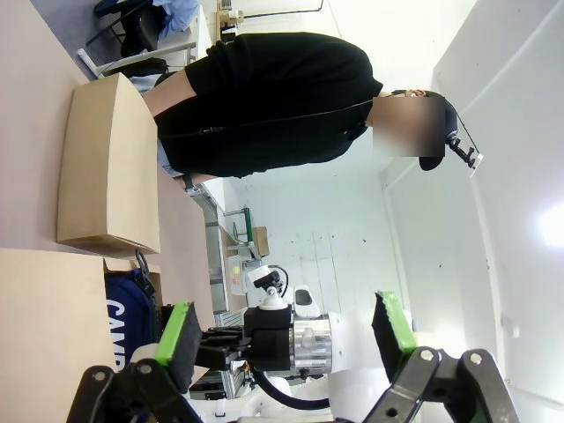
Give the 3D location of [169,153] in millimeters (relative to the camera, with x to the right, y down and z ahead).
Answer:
(-308, -171, 831)

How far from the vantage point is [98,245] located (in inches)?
15.23

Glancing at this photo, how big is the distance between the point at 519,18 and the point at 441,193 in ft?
5.721

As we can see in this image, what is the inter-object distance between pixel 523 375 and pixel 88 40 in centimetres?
357.9

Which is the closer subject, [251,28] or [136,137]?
[136,137]

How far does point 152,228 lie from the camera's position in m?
0.478

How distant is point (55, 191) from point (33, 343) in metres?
0.218

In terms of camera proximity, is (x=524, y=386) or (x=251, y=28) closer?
(x=524, y=386)

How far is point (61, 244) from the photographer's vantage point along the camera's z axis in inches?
13.61

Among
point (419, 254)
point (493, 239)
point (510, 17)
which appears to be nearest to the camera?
point (510, 17)

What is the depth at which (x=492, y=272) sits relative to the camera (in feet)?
6.689

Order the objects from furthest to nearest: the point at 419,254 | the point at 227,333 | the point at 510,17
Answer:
the point at 419,254, the point at 510,17, the point at 227,333

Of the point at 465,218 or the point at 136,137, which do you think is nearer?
the point at 136,137

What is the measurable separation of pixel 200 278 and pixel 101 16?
183.0cm

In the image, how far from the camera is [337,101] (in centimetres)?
71.7

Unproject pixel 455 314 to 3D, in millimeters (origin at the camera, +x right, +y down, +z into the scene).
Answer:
(1569, 887, 2515)

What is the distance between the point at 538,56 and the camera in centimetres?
133.9

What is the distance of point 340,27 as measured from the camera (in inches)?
85.57

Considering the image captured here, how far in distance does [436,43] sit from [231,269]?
2476 millimetres

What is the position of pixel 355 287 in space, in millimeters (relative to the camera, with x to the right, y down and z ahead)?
(850, 824, 3563)

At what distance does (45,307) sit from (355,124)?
758mm

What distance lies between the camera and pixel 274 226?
12.503 feet

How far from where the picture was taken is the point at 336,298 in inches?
139.54
